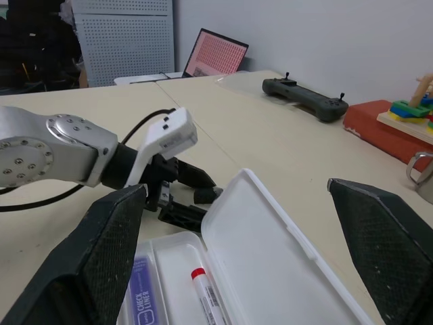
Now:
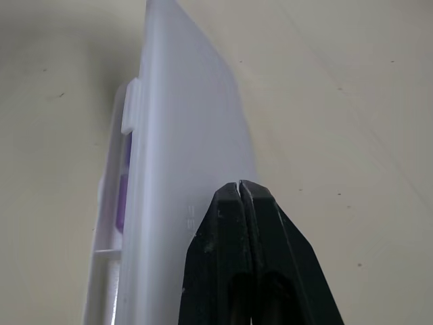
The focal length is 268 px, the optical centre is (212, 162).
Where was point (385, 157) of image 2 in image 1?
[331, 260]
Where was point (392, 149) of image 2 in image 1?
[334, 251]
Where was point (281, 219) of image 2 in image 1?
on the gripper
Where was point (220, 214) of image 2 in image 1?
on the gripper
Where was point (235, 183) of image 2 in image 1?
on the gripper
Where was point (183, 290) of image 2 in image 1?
on the gripper
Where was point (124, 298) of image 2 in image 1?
on the gripper
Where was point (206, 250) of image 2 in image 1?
on the gripper
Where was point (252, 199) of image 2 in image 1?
on the gripper
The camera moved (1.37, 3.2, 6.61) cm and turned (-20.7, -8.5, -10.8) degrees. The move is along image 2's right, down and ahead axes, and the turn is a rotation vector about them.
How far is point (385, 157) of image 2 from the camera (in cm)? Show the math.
In image 1: (331, 260)
Lens distortion: small
Without the rotation = (331, 260) rotated by (20.7, 8.5, 10.8) degrees = (359, 187)
Disparity in y = 187 − 157 = 30 px
Pixels from centre = 187 − 162 = 25 px
Depth = (focal length × move down − pixels from centre × move ahead) ÷ disparity = (268 × 3.2 − 25 × 6.61) ÷ 30 = (857.6 − 165.25) ÷ 30 = 692.35 ÷ 30 = 23.1 cm
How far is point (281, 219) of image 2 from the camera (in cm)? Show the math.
In image 1: it moves with the camera, so can't triangulate
Depth ≈ 6.8 cm
